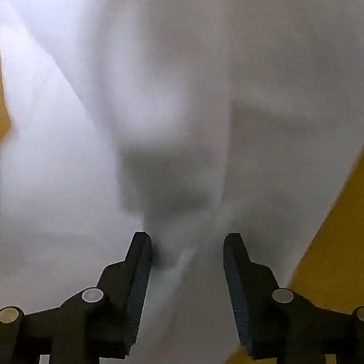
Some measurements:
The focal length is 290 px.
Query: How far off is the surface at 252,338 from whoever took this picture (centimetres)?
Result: 6.3
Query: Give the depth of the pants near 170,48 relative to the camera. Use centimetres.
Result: 9.7
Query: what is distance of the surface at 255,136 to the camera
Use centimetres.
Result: 10.0
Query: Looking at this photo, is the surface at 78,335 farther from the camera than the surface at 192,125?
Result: Nope
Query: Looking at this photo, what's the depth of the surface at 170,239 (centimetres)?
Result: 11.5
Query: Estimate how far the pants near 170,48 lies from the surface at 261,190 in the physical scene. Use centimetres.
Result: 6.2
